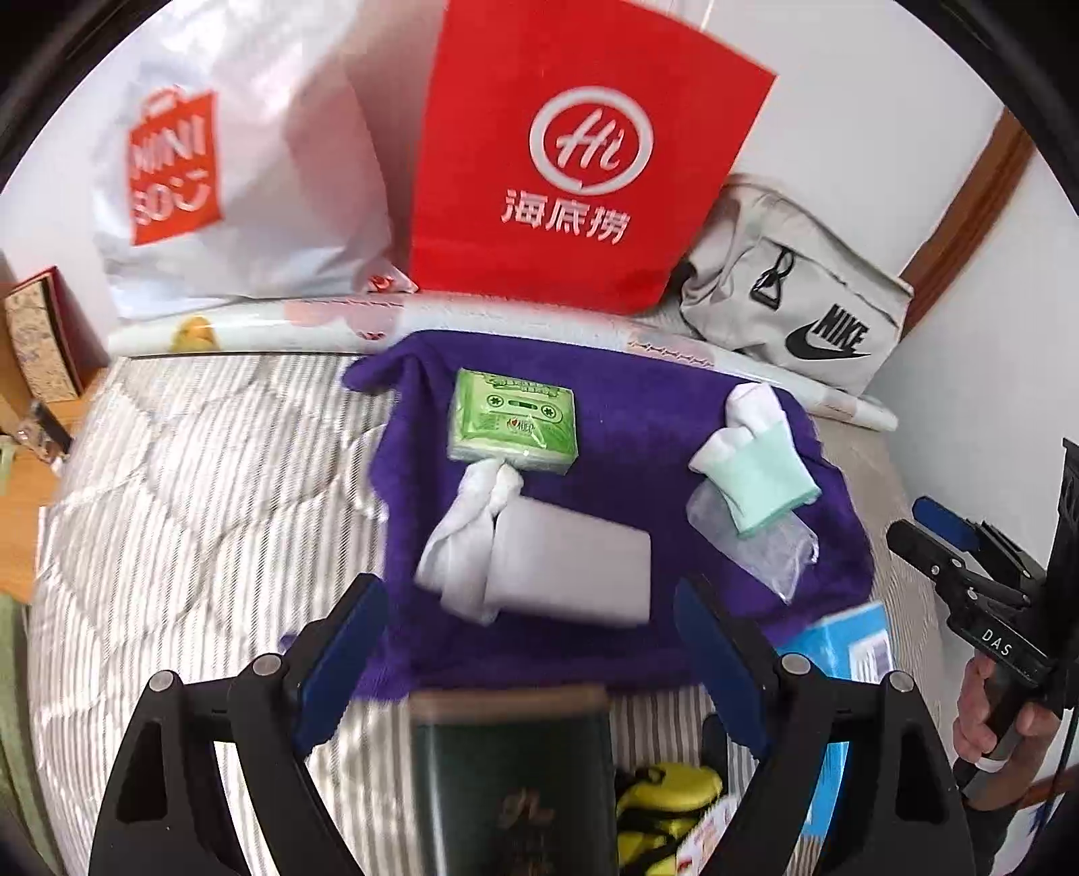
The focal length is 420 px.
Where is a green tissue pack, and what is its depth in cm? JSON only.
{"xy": [514, 425], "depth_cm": 23.5}
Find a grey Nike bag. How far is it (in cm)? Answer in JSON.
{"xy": [796, 290], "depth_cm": 30.9}
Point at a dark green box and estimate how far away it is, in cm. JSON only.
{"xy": [513, 782], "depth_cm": 11.9}
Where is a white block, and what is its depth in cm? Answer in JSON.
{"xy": [574, 567], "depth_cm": 19.1}
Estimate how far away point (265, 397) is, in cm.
23.4
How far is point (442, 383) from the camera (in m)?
0.246
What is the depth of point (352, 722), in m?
0.163
